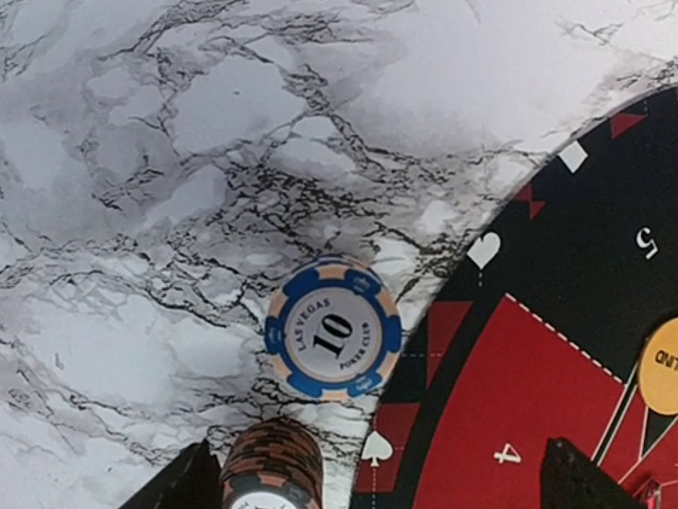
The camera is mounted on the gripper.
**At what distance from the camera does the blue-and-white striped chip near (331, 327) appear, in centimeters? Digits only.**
13.5

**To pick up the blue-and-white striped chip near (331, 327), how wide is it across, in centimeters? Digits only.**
3.9

